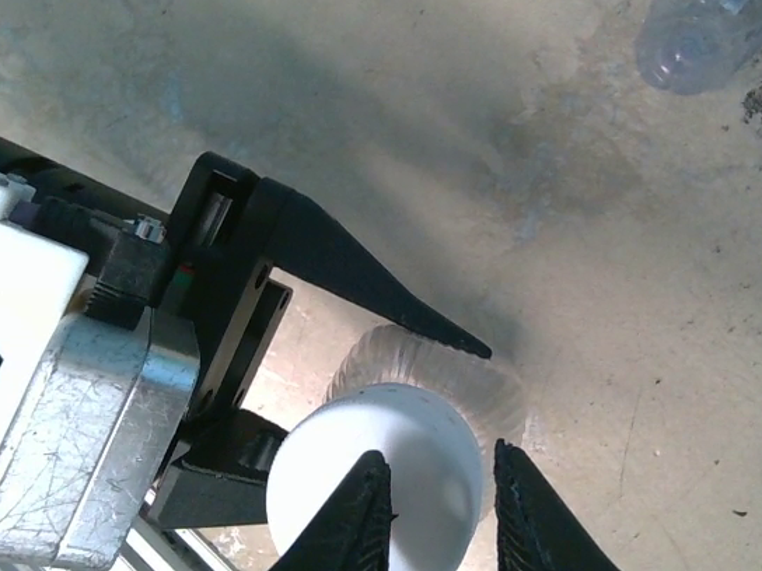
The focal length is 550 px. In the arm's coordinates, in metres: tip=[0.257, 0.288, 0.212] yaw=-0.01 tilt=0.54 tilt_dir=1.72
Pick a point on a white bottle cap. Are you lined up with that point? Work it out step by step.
White bottle cap: at (427, 447)
Going straight down, the gripper lands at: (444, 477)
Error right in the picture ≈ -0.003 m
Error up in the picture ≈ 0.006 m
Picture right, in the arm's axes = (cos(yaw), sin(yaw)) = (cos(-0.01), sin(-0.01)) = (1.000, -0.010)
Picture up, in the arm's axes = (-sin(yaw), cos(yaw)) = (0.010, 1.000)
Move = error right * picture right + error up * picture up = -0.003 * (1.000, -0.010) + 0.006 * (0.010, 1.000) = (-0.003, 0.006) m
Goal = tip + move = (0.257, 0.288) + (-0.003, 0.006) = (0.254, 0.294) m
Length of the move = sqrt((-0.003)^2 + 0.006^2) = 0.007 m
Lined up (within 0.02 m)? 0.007 < 0.02, so yes
